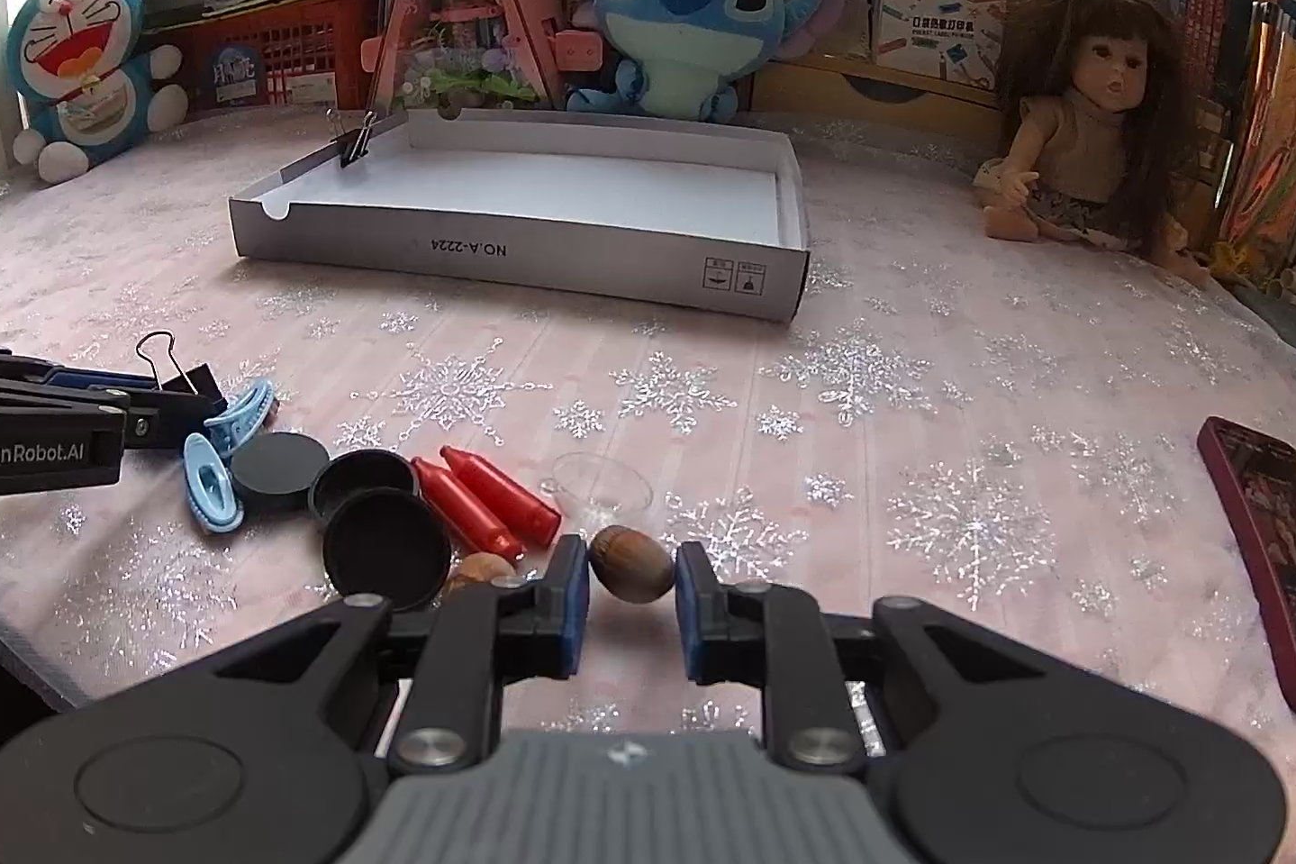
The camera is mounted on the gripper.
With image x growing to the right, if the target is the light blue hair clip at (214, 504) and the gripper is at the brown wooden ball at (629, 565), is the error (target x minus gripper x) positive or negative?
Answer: negative
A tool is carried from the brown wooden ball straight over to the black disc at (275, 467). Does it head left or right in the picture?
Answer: left
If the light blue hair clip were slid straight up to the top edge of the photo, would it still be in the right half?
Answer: no
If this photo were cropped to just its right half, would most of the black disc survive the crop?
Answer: no
